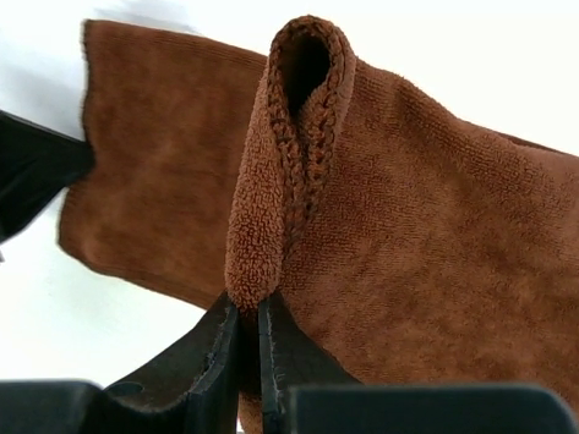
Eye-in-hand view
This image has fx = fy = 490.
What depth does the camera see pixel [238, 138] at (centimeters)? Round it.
26 centimeters.

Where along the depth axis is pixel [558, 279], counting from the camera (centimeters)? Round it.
24 centimeters.

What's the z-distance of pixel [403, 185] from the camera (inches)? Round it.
9 inches.

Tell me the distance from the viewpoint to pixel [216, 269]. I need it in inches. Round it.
11 inches.

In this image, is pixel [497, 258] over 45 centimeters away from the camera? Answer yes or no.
No.

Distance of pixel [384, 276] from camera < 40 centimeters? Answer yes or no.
Yes.

